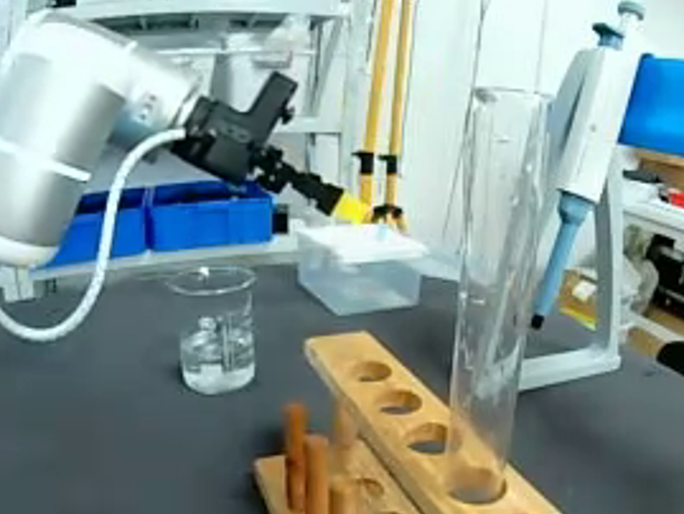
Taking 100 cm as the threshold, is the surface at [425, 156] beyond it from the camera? yes
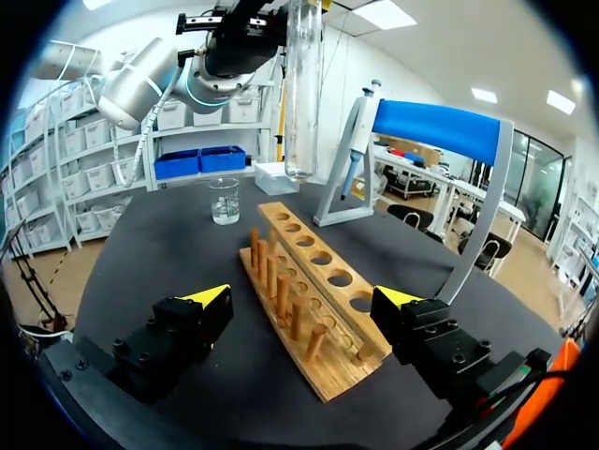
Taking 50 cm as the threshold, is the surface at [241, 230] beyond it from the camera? no
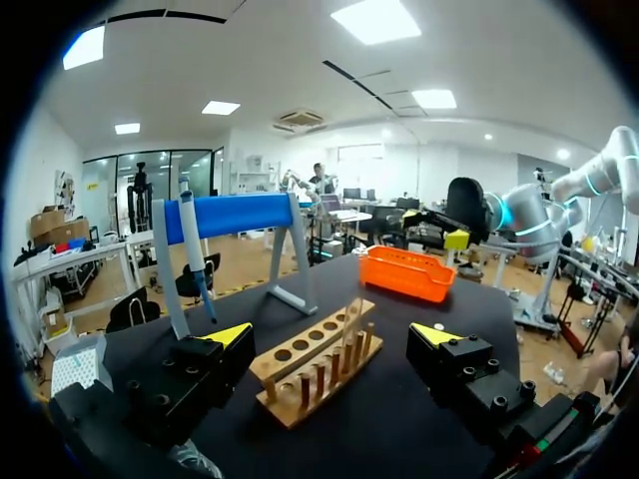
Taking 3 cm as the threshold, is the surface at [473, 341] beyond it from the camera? yes
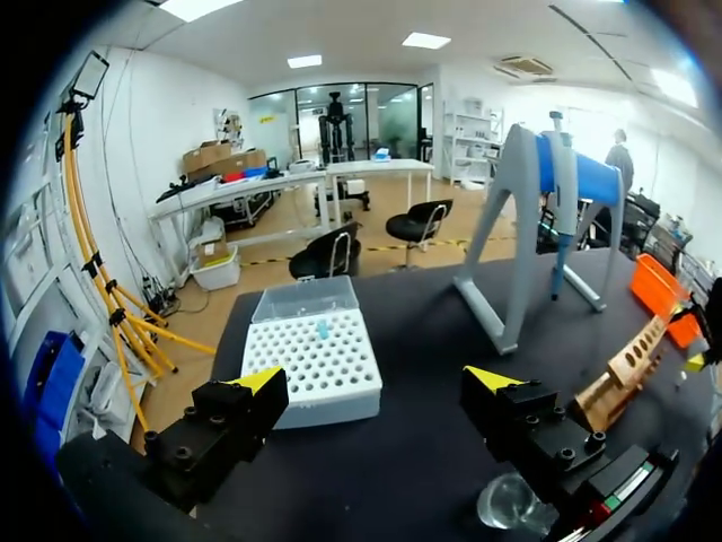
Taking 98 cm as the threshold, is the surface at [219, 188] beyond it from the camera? yes
